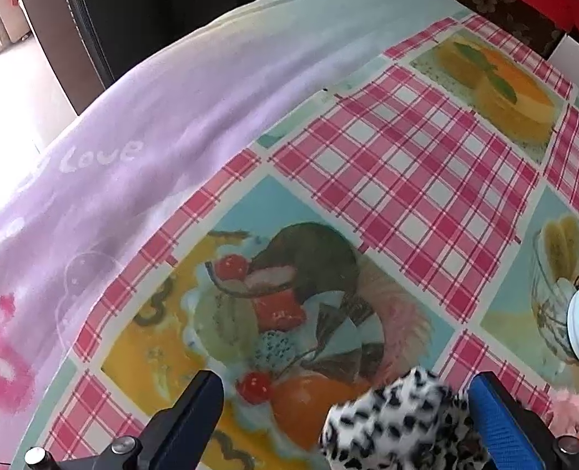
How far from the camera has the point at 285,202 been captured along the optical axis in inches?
6.01

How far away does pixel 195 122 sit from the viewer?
173mm

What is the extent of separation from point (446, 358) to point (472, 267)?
4.7cm

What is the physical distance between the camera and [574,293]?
0.14 metres

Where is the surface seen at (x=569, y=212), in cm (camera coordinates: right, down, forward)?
(17.7, -2.2, 16.6)

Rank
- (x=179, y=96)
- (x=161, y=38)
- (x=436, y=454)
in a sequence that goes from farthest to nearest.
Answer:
(x=161, y=38), (x=179, y=96), (x=436, y=454)

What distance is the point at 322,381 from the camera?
125mm

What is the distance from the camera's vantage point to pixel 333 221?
15.1 centimetres

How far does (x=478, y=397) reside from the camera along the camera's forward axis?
89 millimetres

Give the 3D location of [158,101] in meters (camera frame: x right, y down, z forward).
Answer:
(-0.080, -0.081, 0.183)

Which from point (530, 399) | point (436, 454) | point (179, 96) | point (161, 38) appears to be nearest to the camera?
point (436, 454)

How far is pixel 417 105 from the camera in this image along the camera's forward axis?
188 millimetres

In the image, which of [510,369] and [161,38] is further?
[161,38]

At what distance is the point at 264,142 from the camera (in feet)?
0.54

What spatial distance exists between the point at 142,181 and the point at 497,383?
173 millimetres

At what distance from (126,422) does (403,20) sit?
0.32 metres

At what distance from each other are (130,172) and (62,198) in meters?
0.04

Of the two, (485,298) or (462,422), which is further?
(485,298)

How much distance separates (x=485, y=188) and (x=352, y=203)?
0.08 metres

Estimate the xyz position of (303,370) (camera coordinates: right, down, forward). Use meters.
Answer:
(0.005, 0.053, 0.126)

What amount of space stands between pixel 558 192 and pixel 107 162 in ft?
0.89

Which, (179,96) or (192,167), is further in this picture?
(179,96)

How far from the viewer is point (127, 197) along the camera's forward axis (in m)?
0.15
